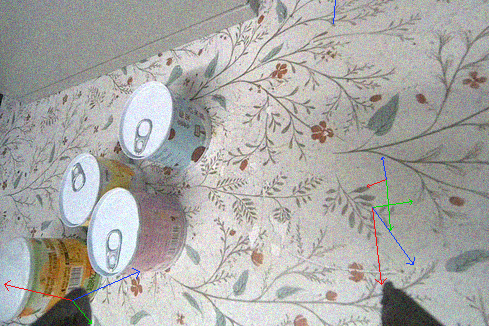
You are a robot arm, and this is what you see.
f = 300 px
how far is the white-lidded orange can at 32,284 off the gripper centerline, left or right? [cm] Left by 20.2 centimetres
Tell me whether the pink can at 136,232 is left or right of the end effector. Left
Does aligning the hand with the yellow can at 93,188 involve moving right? No
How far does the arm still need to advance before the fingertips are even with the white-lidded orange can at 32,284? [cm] 14.1 centimetres
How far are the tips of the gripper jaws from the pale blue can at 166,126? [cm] 19.9 centimetres
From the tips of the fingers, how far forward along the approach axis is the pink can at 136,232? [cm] 13.4 centimetres
